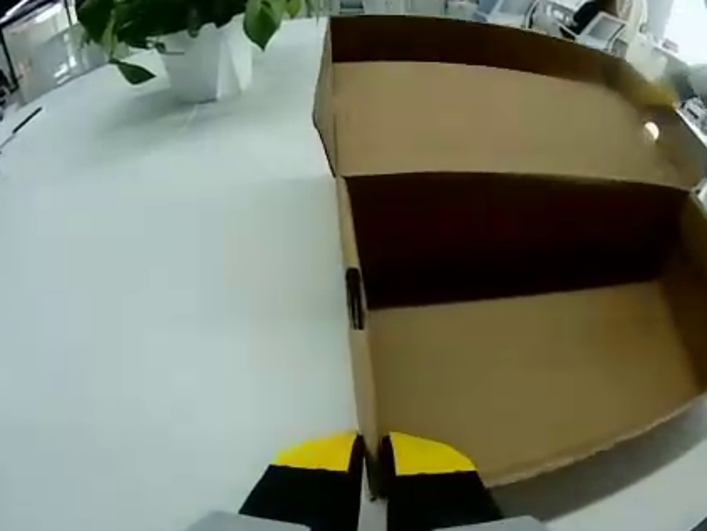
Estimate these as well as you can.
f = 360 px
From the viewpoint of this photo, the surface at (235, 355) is 22.0 cm away.
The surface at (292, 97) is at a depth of 45.5 cm.
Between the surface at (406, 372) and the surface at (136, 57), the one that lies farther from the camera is the surface at (136, 57).
